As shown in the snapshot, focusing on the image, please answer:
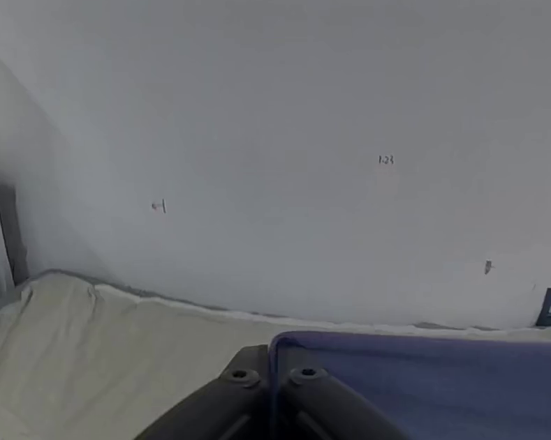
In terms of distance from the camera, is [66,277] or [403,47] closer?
[403,47]

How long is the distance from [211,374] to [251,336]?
0.174 metres

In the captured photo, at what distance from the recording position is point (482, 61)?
2.796ft

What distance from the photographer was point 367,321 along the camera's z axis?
45.22 inches

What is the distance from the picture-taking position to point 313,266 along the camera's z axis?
1119mm

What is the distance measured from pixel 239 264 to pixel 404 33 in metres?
0.778

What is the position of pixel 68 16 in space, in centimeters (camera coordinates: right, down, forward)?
(-63.0, -60.5, 98.8)

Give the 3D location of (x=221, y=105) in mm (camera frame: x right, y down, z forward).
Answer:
(-142, -300, 1009)

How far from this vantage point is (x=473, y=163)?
947 millimetres

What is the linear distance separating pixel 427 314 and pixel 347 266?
0.959 feet

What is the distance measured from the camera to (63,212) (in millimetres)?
1241

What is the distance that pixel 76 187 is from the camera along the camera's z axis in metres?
1.195

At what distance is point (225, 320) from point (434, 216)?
630mm

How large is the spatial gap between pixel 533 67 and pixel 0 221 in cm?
169.9

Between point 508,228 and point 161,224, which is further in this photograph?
point 161,224

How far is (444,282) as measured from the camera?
1070 millimetres

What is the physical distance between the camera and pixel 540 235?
3.201 feet

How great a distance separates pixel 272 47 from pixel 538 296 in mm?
1060

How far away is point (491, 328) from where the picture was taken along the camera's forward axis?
1.094 metres

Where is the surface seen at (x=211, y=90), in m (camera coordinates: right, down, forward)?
(-0.169, -0.339, 0.998)
